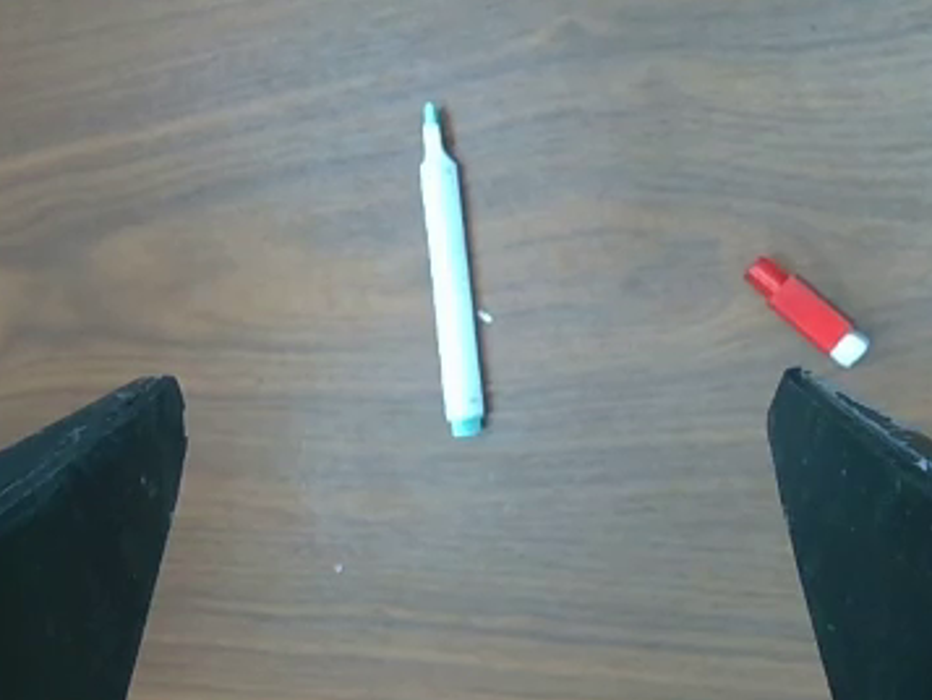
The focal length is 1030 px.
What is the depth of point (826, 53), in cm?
30.5
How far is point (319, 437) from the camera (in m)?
0.38
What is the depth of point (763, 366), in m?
0.32
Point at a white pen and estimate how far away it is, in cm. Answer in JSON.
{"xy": [442, 191], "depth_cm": 34.8}
